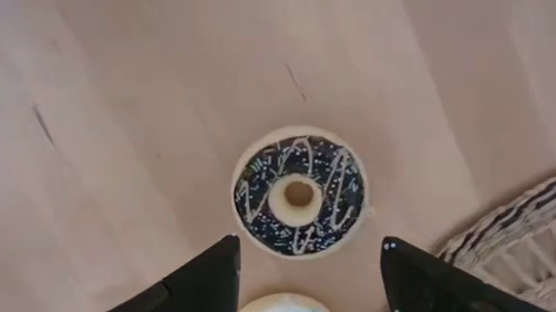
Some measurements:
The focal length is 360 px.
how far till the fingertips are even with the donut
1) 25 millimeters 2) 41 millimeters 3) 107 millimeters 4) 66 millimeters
3
